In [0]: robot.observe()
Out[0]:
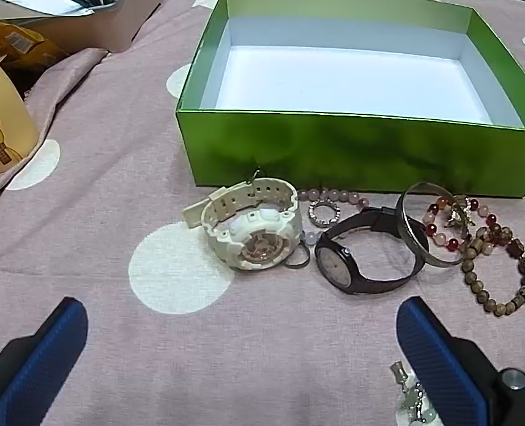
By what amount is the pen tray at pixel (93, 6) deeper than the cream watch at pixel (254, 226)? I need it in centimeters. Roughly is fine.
15

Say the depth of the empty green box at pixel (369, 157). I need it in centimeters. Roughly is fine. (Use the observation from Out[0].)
24

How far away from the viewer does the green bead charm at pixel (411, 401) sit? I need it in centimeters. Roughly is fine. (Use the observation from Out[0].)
19

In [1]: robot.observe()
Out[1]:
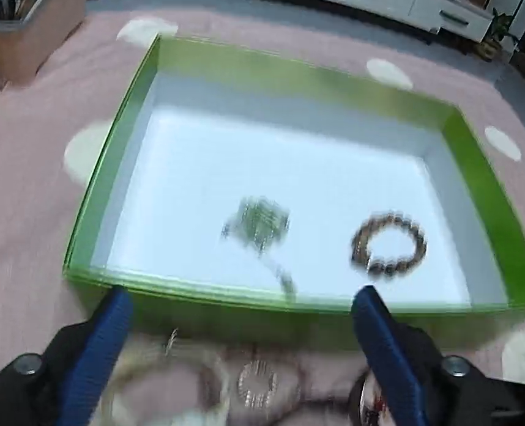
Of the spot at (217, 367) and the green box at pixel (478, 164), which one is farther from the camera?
green box at pixel (478, 164)

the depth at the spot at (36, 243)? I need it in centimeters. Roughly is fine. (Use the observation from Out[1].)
21

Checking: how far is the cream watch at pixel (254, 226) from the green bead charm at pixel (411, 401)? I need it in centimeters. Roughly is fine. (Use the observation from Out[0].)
14

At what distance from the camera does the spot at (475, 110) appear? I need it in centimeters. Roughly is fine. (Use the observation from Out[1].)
50

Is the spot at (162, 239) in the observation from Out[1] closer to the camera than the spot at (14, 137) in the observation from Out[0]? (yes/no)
Yes.

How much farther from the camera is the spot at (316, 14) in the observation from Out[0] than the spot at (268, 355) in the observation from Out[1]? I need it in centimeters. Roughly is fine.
15

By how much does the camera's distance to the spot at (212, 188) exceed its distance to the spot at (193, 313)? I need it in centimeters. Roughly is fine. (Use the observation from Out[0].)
6

